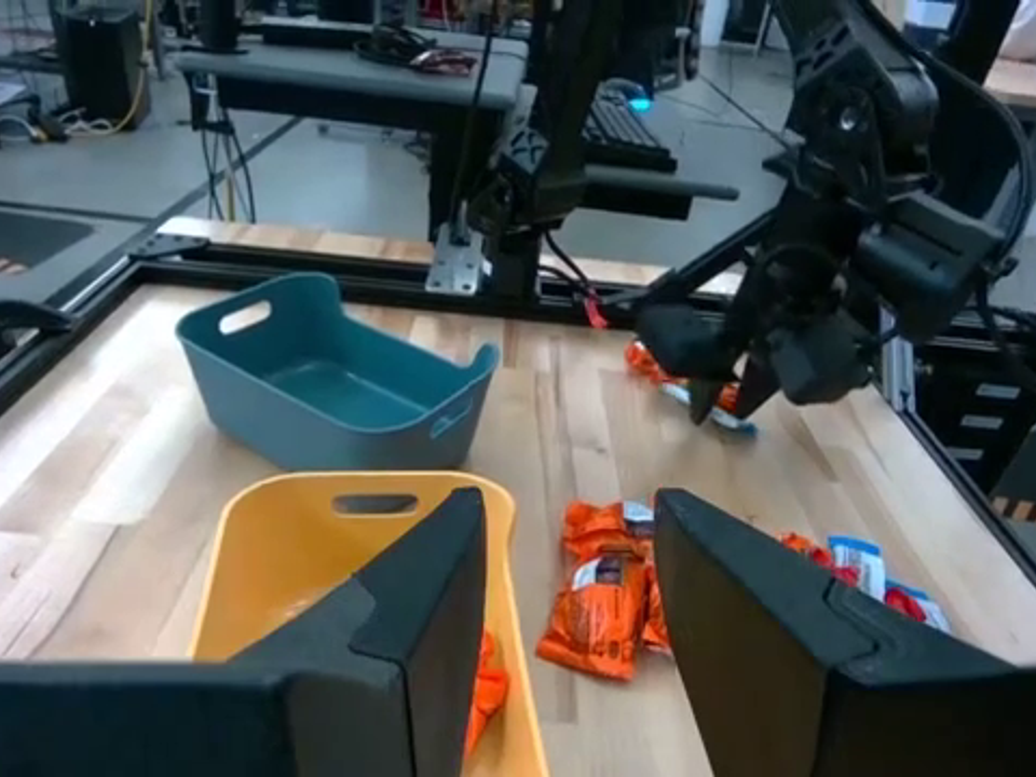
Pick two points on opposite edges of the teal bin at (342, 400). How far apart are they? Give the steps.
True size: about 21.8 cm
Opposite edges: (182, 320), (470, 441)
Size in the image = sqrt((470 - 182)^2 + (441 - 320)^2) = 312 px
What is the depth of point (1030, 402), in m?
0.750
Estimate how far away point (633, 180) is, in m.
0.982
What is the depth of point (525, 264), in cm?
69.1
